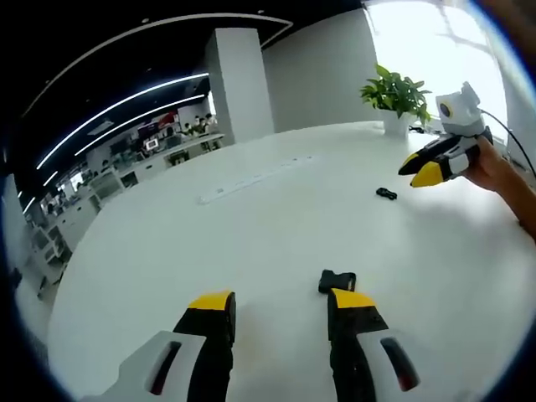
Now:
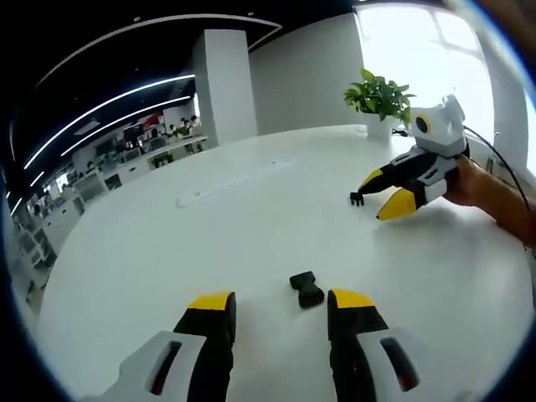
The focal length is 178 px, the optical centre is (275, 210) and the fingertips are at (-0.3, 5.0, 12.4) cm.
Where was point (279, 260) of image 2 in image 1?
[299, 259]
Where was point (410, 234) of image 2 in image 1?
[434, 230]
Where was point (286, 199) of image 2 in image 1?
[312, 195]
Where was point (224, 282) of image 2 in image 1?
[238, 281]
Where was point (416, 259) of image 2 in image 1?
[440, 254]
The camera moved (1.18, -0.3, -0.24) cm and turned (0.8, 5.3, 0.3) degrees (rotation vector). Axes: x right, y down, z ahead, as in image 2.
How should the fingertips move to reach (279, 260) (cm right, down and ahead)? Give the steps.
Match in image 1: (299, 259)
Lens distortion: too large to triangulate
Depth ≈ 16.4 cm
Right of the camera ≈ 0.4 cm
Down from the camera ≈ 4.8 cm
Offset = (right, down, depth) − fingertips = (0.4, 4.8, 16.4) − (-0.3, 5.0, 12.4) = (0.7, -0.2, 4.0) cm
Would the fingertips close on that exact spot? no
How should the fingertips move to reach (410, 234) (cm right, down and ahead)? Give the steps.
Match in image 1: (434, 230)
Lens distortion: too large to triangulate
Depth ≈ 16.3 cm
Right of the camera ≈ 15.9 cm
Down from the camera ≈ 2.9 cm
Offset = (right, down, depth) − fingertips = (15.9, 2.9, 16.3) − (-0.3, 5.0, 12.4) = (16.2, -2.1, 3.9) cm
Would the fingertips close on that exact spot? no
